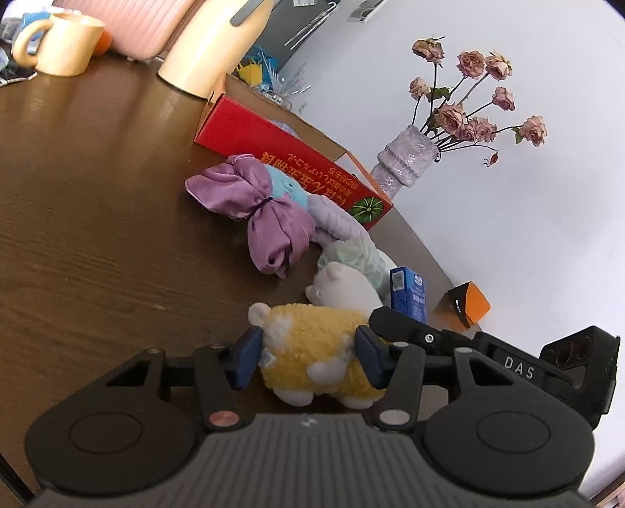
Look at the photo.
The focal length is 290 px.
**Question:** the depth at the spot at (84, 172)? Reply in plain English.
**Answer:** I'd estimate 169 mm.

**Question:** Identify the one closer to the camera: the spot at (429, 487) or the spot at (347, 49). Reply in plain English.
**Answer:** The spot at (429, 487), by the look of it.

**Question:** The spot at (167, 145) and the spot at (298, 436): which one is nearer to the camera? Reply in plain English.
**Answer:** The spot at (298, 436) is nearer the lens.

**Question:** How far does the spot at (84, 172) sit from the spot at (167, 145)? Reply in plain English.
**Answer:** It's about 126 mm.

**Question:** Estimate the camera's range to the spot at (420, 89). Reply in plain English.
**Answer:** Looks like 679 mm.

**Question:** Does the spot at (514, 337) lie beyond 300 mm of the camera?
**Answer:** Yes.

